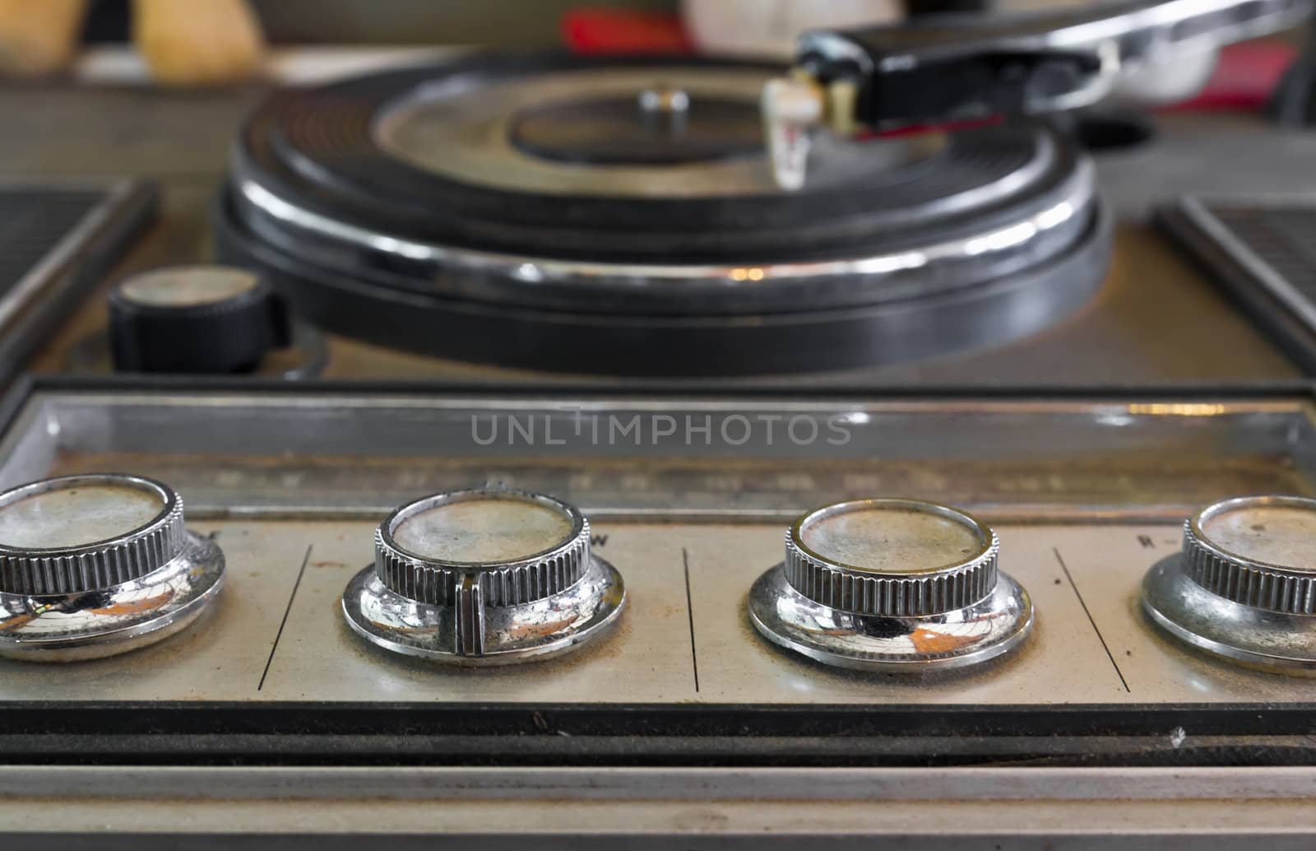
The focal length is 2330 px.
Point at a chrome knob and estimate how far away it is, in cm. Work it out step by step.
Pixel: (892, 588)
Endpoints: (757, 583), (1031, 601)
Apparent size = √((1031 - 757)² + (601 - 583)²) = 275 px
True size ≈ 4.2 cm
Depth = focal length · true size / apparent size = 2330 · 4.2 / 275 = 35.6 cm
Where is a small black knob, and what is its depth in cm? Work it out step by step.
Pixel: (195, 320)
Endpoints: (109, 323), (287, 318)
Apparent size = √((287 - 109)² + (323 - 318)²) = 178 px
True size ≈ 3.4 cm
Depth = focal length · true size / apparent size = 2330 · 3.4 / 178 = 44.5 cm
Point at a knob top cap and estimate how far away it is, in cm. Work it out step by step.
Pixel: (484, 546)
Endpoints: (375, 551), (589, 543)
Apparent size = √((589 - 375)² + (551 - 543)²) = 214 px
True size ≈ 3.3 cm
Depth = focal length · true size / apparent size = 2330 · 3.3 / 214 = 35.9 cm
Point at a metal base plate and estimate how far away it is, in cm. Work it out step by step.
Pixel: (892, 634)
Endpoints: (752, 620), (1026, 634)
Apparent size = √((1026 - 752)² + (634 - 620)²) = 274 px
True size ≈ 4.1 cm
Depth = focal length · true size / apparent size = 2330 · 4.1 / 274 = 34.9 cm
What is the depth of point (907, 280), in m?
0.460
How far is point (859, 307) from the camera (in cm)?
45.7
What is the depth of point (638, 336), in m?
0.450
